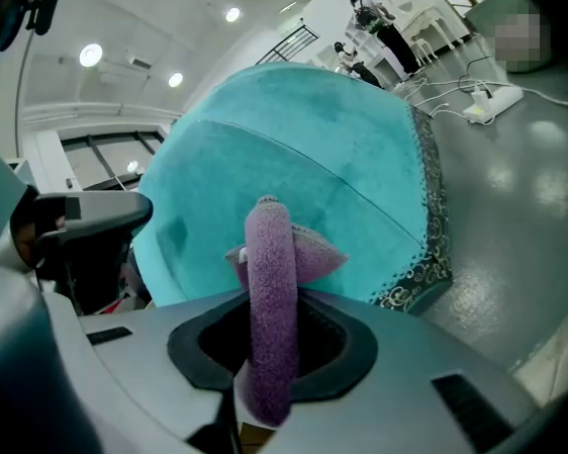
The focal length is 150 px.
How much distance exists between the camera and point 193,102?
14.598 ft

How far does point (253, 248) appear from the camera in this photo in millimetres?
94

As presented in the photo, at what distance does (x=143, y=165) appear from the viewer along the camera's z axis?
301.6 cm

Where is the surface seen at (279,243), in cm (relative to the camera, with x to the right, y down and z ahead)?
(-0.3, 1.0, 9.1)

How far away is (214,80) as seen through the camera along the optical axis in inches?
156.65

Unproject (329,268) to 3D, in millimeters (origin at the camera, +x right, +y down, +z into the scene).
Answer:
(36, 33, 117)

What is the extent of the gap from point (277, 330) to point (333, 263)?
0.063 m

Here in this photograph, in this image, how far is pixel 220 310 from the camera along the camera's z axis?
73mm

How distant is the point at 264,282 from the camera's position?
0.283 feet

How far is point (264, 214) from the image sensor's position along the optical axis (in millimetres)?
96

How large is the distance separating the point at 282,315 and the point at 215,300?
1.58 inches

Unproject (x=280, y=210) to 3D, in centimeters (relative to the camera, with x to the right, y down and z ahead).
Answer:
(-0.2, -1.0, 9.8)

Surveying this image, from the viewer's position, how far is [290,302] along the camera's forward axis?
8.6cm

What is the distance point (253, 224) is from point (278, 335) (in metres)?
0.071

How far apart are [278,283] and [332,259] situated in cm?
5.2

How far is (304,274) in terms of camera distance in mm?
114
